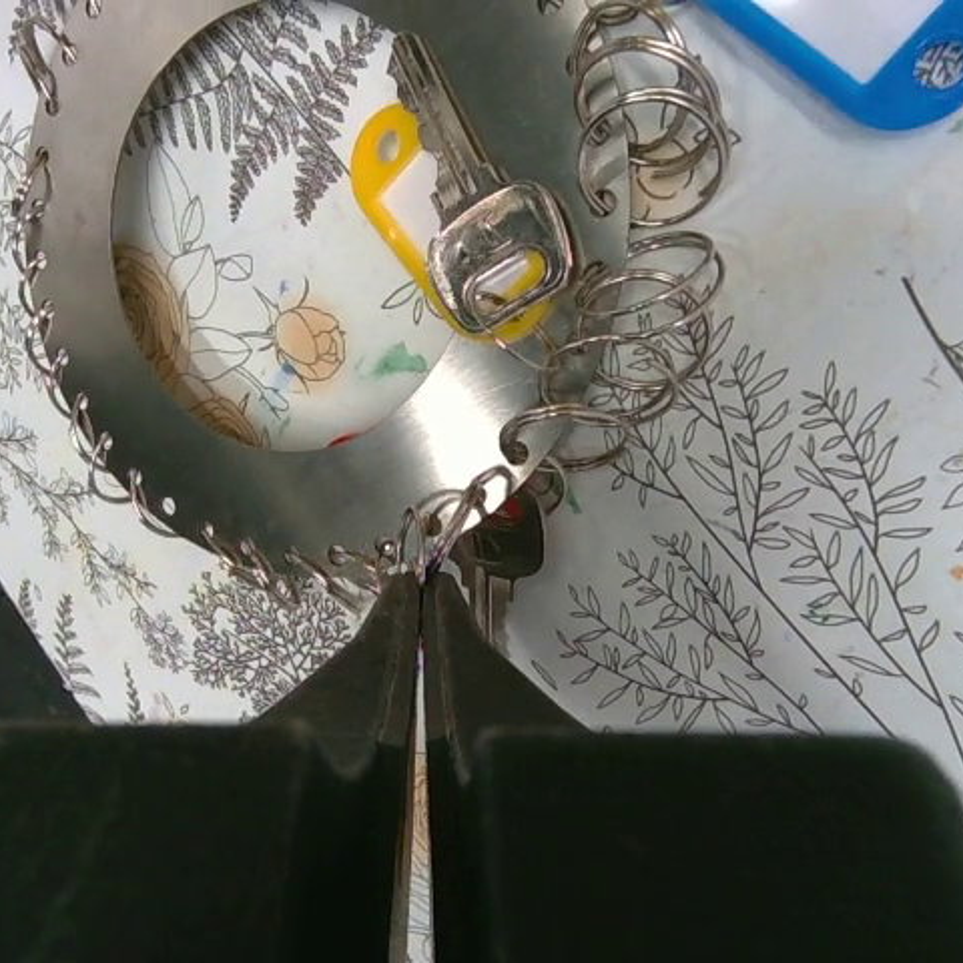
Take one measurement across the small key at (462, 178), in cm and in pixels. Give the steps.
Physical span ≈ 5.4 cm
Edge pixels: (394, 42), (527, 307)
Span in pixels = √((527 − 394)² + (307 − 42)²) = 297 px
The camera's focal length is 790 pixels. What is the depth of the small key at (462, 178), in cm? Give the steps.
Distance from the camera = focal length × physical span ÷ span in pixels = 790 × 5.4 ÷ 297 = 14.4 cm
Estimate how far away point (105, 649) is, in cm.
23.8
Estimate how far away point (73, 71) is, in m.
0.173
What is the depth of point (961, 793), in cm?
12.9
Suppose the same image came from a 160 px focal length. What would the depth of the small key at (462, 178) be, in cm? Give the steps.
Distance from the camera = focal length × physical span ÷ span in pixels = 160 × 5.4 ÷ 297 = 2.9 cm
